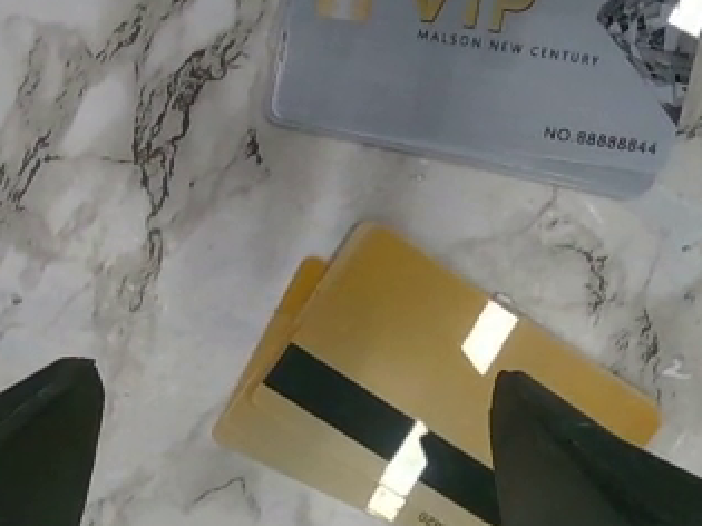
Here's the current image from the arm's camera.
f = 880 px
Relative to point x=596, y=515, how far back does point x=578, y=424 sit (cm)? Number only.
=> 2.2
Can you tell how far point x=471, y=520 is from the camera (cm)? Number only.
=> 21.9
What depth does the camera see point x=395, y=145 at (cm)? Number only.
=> 19.2
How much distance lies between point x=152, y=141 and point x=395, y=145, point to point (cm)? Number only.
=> 5.4
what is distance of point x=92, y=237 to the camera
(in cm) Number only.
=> 20.0
